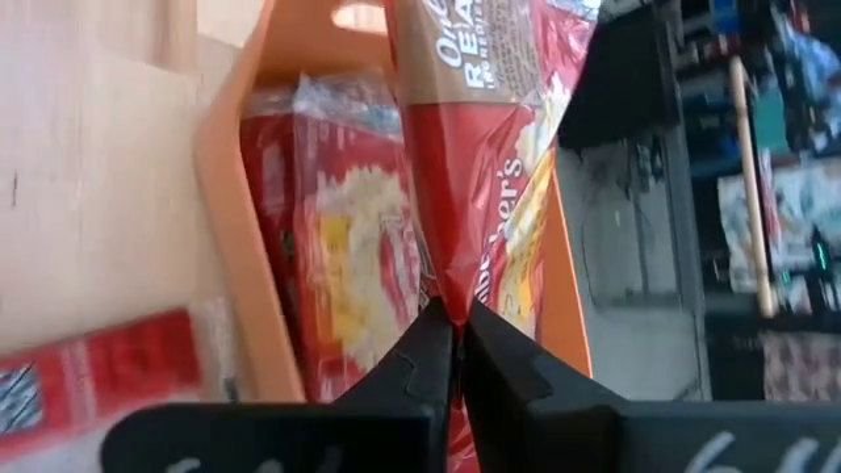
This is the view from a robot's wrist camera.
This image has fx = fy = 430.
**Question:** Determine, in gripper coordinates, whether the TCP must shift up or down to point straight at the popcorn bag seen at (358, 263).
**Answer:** Down.

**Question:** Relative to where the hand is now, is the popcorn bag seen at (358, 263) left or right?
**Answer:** Left.

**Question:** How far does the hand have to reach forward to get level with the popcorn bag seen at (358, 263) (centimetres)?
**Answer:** 10.6cm.

